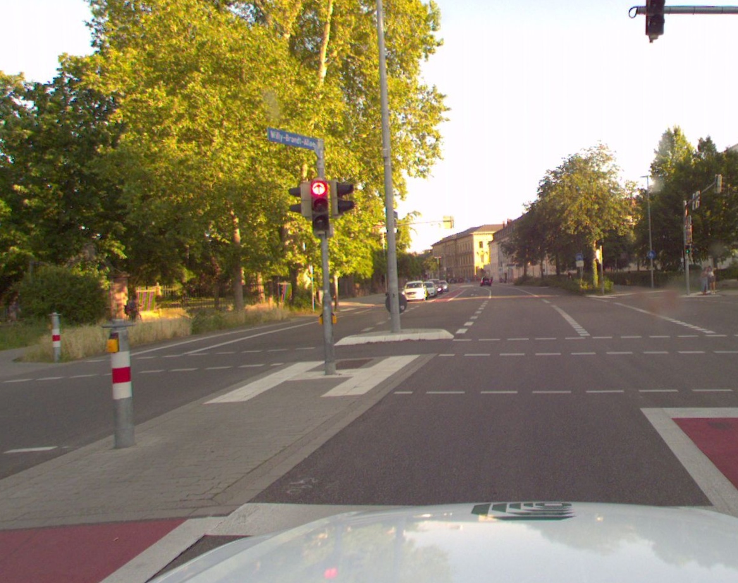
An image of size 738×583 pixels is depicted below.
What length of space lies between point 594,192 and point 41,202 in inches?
1452

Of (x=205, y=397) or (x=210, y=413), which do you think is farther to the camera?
(x=205, y=397)

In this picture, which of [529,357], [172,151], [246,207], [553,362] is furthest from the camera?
[246,207]

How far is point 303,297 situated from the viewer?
128ft

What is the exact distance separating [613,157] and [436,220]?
1319 centimetres

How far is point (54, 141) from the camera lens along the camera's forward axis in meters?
47.0

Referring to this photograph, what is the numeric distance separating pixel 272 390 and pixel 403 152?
33.2 metres

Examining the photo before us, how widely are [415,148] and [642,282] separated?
22679 mm

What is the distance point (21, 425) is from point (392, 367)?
4.94 meters

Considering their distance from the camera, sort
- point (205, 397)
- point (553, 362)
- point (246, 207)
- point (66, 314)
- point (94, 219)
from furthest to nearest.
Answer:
point (94, 219)
point (66, 314)
point (246, 207)
point (553, 362)
point (205, 397)

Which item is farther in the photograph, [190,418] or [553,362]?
[553,362]

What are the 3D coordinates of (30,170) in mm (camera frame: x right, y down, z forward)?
(-20076, -7555, 44156)

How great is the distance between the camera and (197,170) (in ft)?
87.2

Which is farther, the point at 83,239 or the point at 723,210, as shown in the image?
the point at 83,239

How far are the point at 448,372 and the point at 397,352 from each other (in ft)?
11.8

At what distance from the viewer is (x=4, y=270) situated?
4703cm

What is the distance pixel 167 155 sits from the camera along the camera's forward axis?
88.6 ft

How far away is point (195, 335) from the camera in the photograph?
23.4m

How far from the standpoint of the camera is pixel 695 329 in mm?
15007

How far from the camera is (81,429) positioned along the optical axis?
27.1 feet

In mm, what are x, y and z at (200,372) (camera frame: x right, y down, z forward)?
(-3035, 1522, 13093)

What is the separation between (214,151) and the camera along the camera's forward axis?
31418mm

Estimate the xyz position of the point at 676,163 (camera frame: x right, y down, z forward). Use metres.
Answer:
(23.40, -9.57, 42.24)
